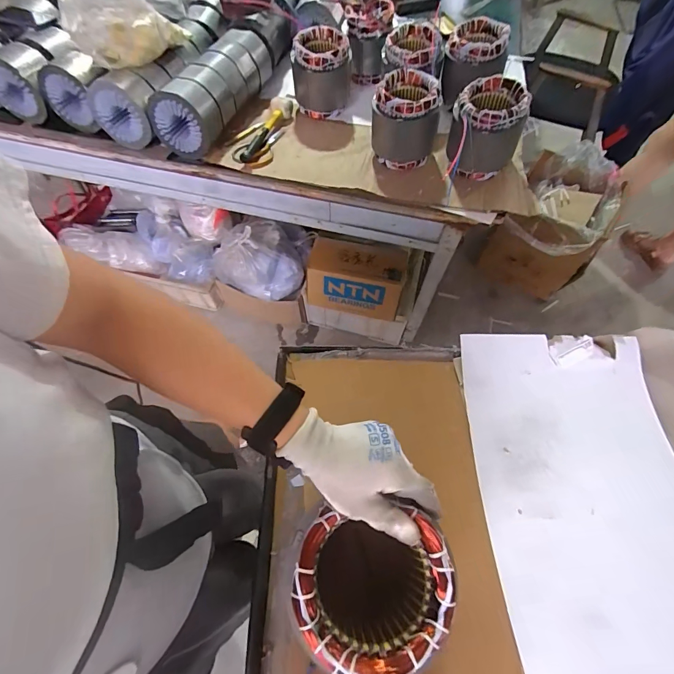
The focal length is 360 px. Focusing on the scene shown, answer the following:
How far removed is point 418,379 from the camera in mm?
549

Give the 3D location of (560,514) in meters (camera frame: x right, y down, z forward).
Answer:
(0.283, 0.225, 0.459)

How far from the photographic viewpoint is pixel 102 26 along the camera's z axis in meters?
0.840

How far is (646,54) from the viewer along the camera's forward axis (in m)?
1.399

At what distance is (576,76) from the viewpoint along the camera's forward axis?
4.711ft

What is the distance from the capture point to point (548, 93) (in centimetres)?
153.8

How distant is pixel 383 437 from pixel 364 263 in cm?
90.7

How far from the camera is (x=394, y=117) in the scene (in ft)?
2.683

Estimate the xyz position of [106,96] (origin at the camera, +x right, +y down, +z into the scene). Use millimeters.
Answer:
(-560, -583, 878)

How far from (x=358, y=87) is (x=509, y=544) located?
1.240m

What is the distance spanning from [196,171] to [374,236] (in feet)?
1.669

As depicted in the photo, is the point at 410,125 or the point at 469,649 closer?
the point at 469,649

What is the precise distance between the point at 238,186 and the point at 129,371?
802 mm

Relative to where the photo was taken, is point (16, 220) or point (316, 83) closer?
point (16, 220)

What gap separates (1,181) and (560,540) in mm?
644

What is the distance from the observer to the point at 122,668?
28.9cm

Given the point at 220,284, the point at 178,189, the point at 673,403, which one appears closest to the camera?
the point at 673,403

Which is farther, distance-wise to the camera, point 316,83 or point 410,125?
point 316,83

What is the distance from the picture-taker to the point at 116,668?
283 millimetres

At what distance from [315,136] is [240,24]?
15.48 inches

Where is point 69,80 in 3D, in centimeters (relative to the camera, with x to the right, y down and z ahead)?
(-66.3, -63.6, 89.7)

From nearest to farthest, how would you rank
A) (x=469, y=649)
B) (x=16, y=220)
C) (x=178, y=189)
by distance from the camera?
(x=16, y=220) < (x=469, y=649) < (x=178, y=189)

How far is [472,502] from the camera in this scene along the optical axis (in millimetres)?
490
